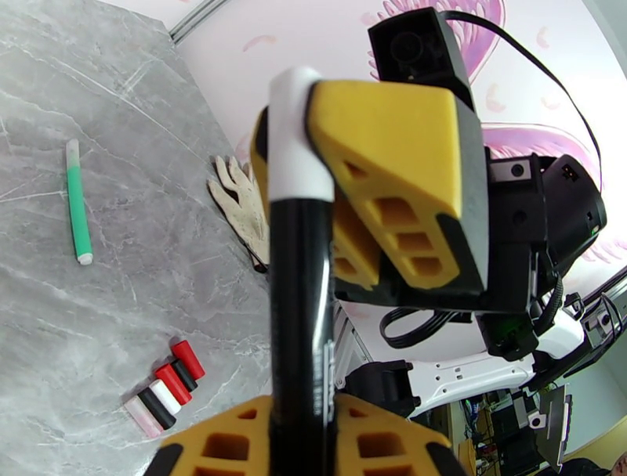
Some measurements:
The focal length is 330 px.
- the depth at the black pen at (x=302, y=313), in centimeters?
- Estimated at 6.9 centimeters.
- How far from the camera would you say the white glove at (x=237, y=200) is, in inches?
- The white glove at (x=237, y=200) sits about 20.1 inches away.
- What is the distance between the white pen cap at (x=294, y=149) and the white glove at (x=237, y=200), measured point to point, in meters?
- 0.457 meters or so.
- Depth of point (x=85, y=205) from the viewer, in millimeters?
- Roughly 261 millimeters from the viewpoint.
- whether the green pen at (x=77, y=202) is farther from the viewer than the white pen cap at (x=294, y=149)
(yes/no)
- yes
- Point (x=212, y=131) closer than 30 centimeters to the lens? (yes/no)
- no
